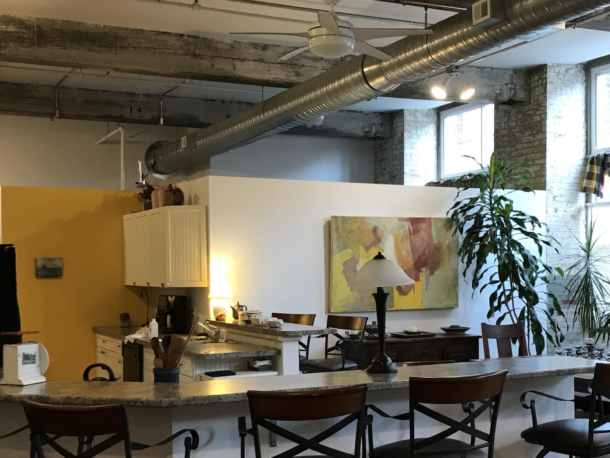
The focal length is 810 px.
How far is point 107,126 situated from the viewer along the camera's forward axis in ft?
40.1

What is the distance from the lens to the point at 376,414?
3.91 metres

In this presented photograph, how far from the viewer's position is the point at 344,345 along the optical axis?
780 cm

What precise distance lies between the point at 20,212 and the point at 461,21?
6169 millimetres

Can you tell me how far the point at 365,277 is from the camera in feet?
13.0

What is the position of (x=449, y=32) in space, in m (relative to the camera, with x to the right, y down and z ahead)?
(1.01, -1.37, 5.69)

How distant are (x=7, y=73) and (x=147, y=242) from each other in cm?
280

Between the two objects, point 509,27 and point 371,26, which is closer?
point 509,27

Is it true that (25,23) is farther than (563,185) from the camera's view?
No

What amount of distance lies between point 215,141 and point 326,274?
7.32ft

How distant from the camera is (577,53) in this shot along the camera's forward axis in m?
9.09

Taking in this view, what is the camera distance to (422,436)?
3.97 meters

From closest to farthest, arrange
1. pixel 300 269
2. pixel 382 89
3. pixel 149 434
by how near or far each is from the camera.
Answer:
pixel 149 434 → pixel 382 89 → pixel 300 269

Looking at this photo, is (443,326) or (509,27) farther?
(443,326)

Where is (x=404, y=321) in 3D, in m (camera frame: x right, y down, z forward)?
(1.08, 1.00, 8.69)

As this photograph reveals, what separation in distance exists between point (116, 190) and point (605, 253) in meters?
6.12

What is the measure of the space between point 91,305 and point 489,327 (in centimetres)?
529

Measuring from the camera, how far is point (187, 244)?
8.19 meters

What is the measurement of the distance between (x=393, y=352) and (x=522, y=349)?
59.7 inches

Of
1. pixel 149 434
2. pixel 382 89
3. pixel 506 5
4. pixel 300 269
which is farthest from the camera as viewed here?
pixel 300 269

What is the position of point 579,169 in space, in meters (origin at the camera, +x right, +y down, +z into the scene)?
(3.31, -0.71, 9.63)

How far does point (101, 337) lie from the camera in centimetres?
960

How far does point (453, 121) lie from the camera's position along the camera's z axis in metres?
11.9
